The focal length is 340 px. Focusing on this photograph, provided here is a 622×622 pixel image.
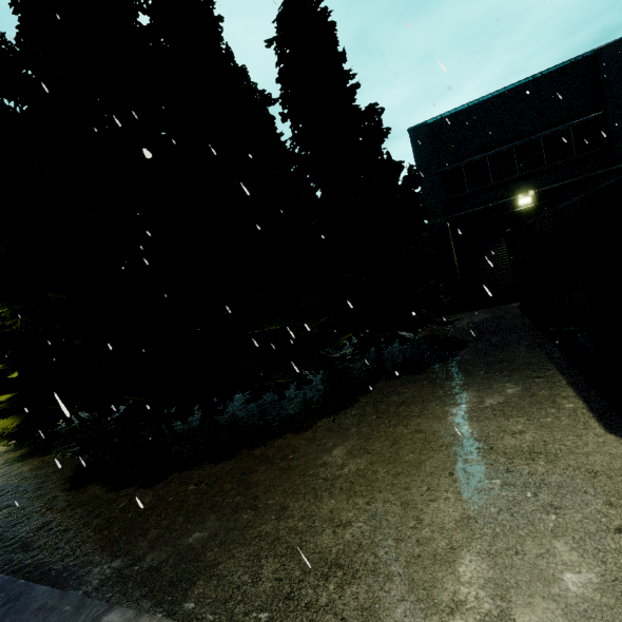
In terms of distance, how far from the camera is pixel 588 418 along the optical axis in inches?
212

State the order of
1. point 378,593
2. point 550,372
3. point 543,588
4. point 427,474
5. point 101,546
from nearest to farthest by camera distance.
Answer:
point 543,588
point 378,593
point 427,474
point 101,546
point 550,372

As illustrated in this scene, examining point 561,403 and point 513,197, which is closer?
point 561,403

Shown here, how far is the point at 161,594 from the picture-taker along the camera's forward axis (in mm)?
4045

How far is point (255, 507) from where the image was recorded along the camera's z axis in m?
5.31

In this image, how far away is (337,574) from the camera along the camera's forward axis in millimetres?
3662

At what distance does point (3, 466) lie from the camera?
11.3 meters

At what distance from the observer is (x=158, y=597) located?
4006mm

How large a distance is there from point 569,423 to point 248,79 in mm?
20085

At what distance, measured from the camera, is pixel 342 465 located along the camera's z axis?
5896 millimetres

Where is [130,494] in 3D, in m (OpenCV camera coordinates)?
(-3.69, 3.79, 6.88)

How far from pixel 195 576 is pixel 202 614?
25.3 inches

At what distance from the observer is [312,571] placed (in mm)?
3780

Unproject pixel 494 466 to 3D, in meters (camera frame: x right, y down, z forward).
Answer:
(2.69, 2.28, 4.78)

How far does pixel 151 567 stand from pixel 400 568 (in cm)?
339

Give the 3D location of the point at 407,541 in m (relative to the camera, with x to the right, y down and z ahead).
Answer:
(1.14, 2.72, 3.86)

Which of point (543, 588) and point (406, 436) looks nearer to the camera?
point (543, 588)

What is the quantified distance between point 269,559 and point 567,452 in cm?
436

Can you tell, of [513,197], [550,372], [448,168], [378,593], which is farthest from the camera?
[448,168]

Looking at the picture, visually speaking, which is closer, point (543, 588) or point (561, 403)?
point (543, 588)

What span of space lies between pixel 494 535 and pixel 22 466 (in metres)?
13.5

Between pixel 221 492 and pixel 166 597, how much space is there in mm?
2063

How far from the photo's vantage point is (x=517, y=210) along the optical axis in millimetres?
16718
